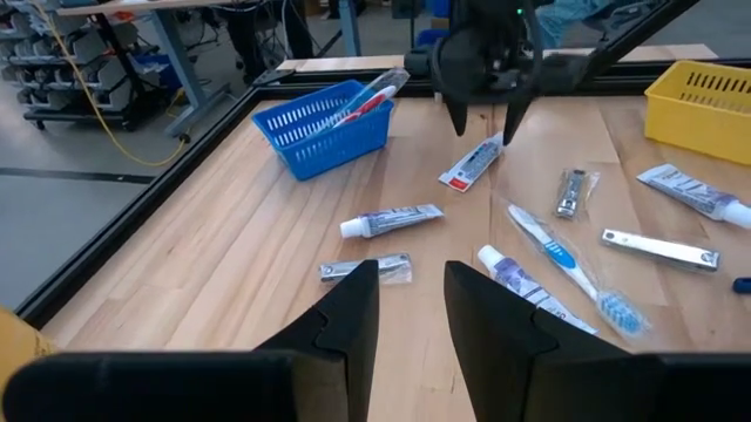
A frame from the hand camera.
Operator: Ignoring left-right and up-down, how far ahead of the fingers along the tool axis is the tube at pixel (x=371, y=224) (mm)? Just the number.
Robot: 245
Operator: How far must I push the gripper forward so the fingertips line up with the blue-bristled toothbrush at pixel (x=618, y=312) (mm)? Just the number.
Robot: 139
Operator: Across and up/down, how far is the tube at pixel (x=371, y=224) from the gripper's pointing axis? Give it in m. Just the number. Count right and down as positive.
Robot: [-0.018, 0.079]
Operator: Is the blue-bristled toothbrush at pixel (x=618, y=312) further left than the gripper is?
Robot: Nope
